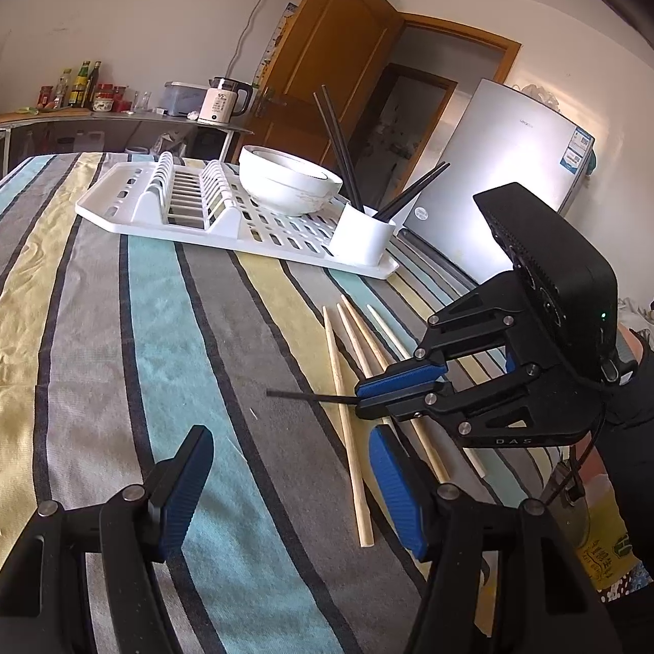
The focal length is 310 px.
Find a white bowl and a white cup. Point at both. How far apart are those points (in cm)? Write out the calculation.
White bowl: pixel (289, 184), depth ≈ 36.0 cm
White cup: pixel (360, 237), depth ≈ 34.7 cm
Gap across the image ≈ 11.5 cm
Depth gap = 36.0 − 34.7 = 1.3 cm
Straight-line distance = √(gap across the image² + depth gap²) = √(11.5² + 1.3²) = 11.6 cm
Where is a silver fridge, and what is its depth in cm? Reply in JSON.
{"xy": [506, 138], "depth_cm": 71.3}
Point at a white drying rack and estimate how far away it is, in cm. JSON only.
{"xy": [224, 223], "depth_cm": 28.3}
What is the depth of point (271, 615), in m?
0.093
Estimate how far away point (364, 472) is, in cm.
16.6
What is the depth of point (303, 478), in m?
0.150
